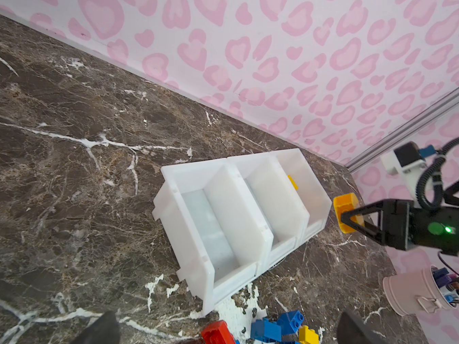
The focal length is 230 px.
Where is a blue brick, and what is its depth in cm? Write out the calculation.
Position in the image: (265, 330)
Edge pixels: (251, 330), (281, 330)
Span in the image = 281 - 251 = 30 px
True span ≈ 4.4 cm
Depth = focal length × true span / span in the image = 230 × 4.4 / 30 = 33.7 cm
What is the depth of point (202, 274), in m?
0.275
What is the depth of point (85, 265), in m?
0.270
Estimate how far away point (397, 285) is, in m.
0.588
